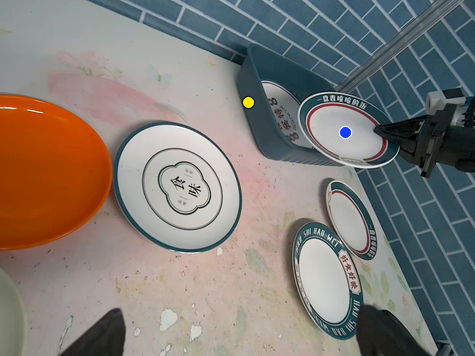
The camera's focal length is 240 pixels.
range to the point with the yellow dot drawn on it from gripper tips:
44cm.
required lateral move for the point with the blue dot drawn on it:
Right.
